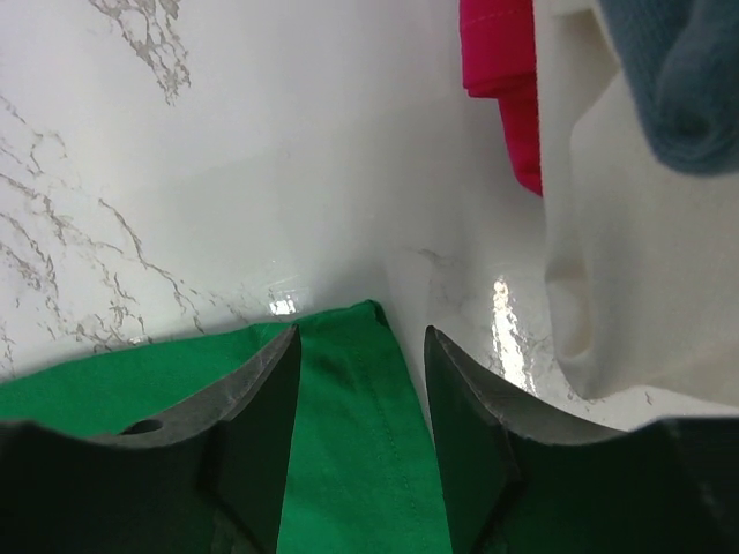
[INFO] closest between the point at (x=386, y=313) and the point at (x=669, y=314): The point at (x=669, y=314)
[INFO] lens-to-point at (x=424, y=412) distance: 16.4 cm
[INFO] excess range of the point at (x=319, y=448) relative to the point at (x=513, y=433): 10.4 cm
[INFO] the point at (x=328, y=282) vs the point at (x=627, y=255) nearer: The point at (x=627, y=255)
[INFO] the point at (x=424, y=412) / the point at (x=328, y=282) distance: 5.9 cm
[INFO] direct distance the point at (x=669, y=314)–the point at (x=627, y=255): 1.1 cm
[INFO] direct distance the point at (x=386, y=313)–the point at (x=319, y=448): 5.9 cm
